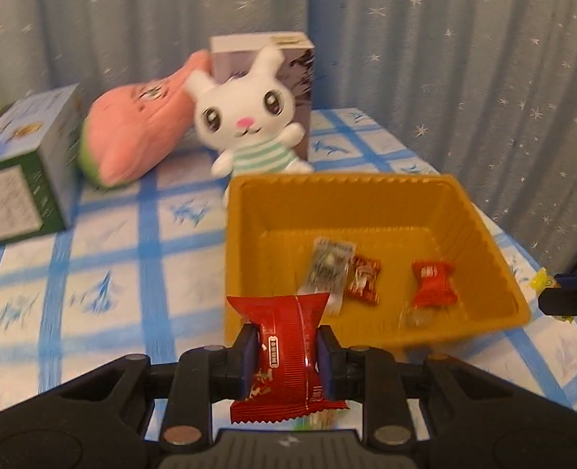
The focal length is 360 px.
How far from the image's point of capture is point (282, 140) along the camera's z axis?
1.397 ft

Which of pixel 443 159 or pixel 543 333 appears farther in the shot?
pixel 443 159

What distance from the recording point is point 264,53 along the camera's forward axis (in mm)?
404

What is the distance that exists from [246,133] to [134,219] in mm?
181

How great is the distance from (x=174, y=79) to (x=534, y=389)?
1.882 ft

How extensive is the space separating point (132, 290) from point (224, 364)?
0.962 ft

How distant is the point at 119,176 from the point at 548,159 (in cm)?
112.1

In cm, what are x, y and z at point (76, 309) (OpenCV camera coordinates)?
(-22.5, 7.8, 32.7)

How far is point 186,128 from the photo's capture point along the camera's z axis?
481 millimetres

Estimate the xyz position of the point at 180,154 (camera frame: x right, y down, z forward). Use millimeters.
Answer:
(-177, -133, 562)

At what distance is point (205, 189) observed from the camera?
48.7cm

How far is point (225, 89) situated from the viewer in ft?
1.305

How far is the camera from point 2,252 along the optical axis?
376 mm

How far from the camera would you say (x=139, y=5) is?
0.547 meters

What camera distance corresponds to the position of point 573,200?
0.918 meters

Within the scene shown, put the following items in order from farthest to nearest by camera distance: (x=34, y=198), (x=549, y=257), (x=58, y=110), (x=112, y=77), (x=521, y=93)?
(x=549, y=257) → (x=521, y=93) → (x=112, y=77) → (x=58, y=110) → (x=34, y=198)

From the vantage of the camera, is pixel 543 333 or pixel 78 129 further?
pixel 78 129
